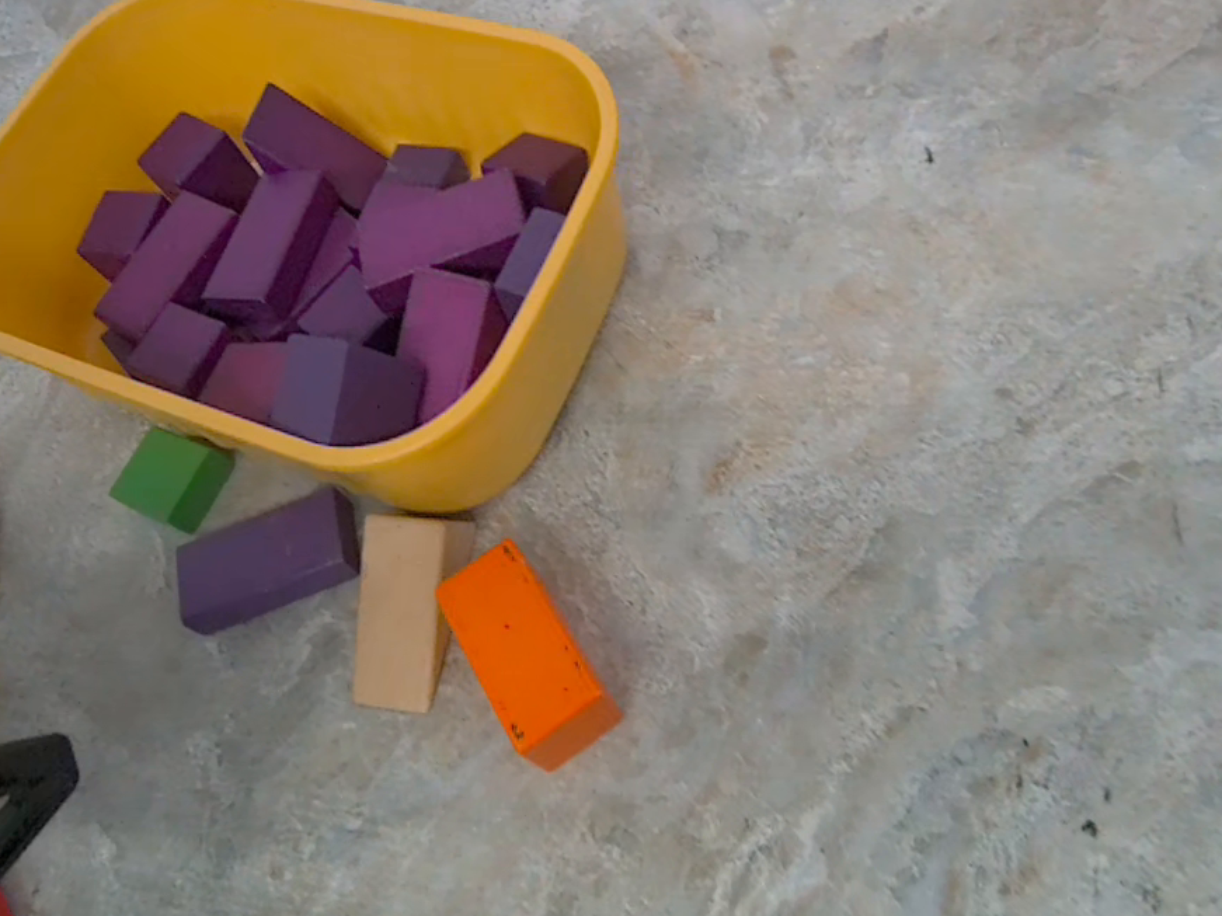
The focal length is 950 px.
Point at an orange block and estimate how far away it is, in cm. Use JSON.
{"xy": [550, 700], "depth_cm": 29.4}
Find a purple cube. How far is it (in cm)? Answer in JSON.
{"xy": [270, 560], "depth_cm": 34.5}
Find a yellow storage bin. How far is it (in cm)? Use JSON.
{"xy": [410, 75], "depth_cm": 37.5}
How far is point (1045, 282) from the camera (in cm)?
35.9
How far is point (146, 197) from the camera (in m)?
0.391
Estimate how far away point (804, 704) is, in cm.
31.2
